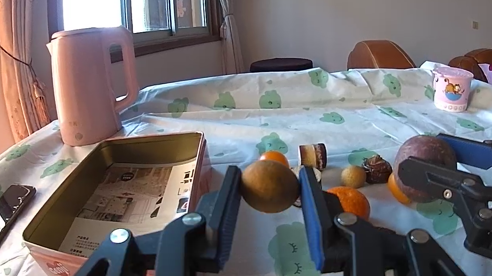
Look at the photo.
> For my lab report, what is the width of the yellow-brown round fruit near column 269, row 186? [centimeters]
2.6 cm
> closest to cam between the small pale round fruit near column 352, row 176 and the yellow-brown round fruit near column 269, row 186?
the yellow-brown round fruit
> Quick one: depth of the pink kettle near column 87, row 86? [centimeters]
34.7 cm
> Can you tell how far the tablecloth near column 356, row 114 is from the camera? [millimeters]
438 mm
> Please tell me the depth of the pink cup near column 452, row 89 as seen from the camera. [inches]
15.9 in
